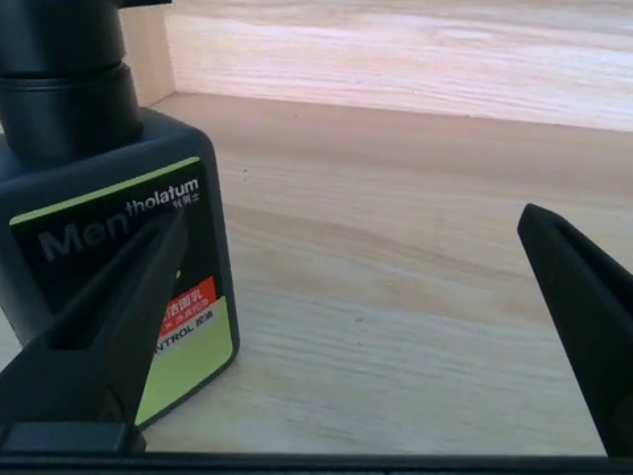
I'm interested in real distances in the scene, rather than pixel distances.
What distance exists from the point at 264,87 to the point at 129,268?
1.265 feet

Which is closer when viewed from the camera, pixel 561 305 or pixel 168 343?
pixel 561 305

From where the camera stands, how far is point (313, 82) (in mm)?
430

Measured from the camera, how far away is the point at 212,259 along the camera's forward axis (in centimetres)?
14.6

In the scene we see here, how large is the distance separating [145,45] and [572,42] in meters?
0.387

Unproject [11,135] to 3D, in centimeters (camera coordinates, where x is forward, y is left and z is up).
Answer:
(10.4, 7.3, 2.5)

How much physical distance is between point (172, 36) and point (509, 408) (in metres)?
0.446

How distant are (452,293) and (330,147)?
0.190 metres

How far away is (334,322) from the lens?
0.657 ft

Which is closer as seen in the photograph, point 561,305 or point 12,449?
point 12,449

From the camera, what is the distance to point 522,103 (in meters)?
0.391

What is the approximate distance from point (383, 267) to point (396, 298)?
0.025m

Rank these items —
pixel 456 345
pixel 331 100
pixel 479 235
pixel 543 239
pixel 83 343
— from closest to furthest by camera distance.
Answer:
pixel 83 343 < pixel 543 239 < pixel 456 345 < pixel 479 235 < pixel 331 100

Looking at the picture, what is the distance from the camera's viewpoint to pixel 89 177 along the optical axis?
0.347 feet

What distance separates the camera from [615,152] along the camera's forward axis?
35.1 cm

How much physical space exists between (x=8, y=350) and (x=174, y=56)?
0.357 metres

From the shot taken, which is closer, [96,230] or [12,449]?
[12,449]

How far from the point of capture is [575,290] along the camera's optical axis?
94 millimetres

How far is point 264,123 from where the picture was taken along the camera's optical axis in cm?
40.5

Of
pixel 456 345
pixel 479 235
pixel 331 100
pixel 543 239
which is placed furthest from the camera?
pixel 331 100

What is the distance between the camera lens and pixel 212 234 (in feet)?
0.465

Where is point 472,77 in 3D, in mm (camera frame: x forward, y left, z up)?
(389, -141, 145)

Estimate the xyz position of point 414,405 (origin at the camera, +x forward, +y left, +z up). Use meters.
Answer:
(0.165, -0.037, -0.064)
